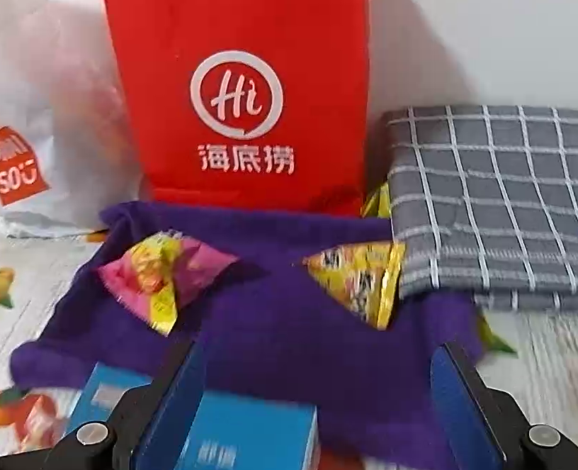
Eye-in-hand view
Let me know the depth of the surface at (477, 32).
Approximately 39.7 cm.
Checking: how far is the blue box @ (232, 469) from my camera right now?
Depth: 21.3 cm.
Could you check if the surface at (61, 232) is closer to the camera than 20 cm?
Nope.
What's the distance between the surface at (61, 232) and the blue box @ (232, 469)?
They're about 38.5 cm apart.
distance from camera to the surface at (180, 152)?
41.9 cm, roughly.
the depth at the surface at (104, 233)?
48.0 cm.
